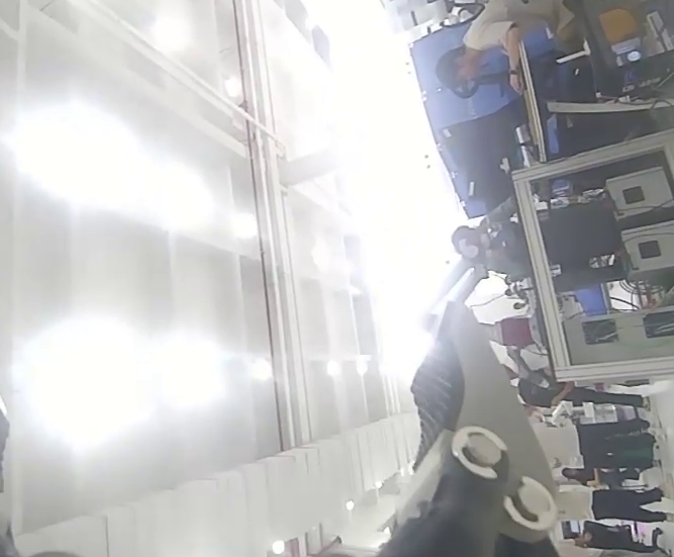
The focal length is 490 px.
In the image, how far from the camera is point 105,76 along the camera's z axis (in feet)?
15.229

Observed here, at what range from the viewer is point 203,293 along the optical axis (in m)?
5.345

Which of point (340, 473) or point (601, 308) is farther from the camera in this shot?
point (340, 473)

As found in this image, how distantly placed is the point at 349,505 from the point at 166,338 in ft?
11.303

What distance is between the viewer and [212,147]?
5686 mm

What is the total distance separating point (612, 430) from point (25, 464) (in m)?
5.283

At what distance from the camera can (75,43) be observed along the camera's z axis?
4.396m

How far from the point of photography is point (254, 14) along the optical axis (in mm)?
5976

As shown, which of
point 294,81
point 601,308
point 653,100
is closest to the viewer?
point 653,100

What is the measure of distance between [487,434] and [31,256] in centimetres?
456.9

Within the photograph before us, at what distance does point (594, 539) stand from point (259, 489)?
3291 millimetres

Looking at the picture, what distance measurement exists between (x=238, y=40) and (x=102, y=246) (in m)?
3.301

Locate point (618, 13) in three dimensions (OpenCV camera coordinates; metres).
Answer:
(1.369, -1.299, 2.713)

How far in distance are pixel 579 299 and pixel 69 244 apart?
3.947m

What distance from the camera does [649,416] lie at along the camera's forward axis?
5.061 meters

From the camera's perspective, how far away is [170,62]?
5.286 metres

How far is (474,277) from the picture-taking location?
12.442 feet

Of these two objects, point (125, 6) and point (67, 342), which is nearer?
point (67, 342)

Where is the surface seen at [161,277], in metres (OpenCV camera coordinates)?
(-1.834, -0.014, 4.928)

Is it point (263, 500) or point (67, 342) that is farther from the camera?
point (263, 500)

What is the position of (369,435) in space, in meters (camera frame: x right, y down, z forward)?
(0.426, 2.114, 6.850)

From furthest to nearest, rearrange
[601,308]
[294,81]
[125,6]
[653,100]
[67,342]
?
[294,81] > [125,6] > [67,342] > [601,308] > [653,100]

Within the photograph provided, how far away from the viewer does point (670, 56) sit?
8.367 ft
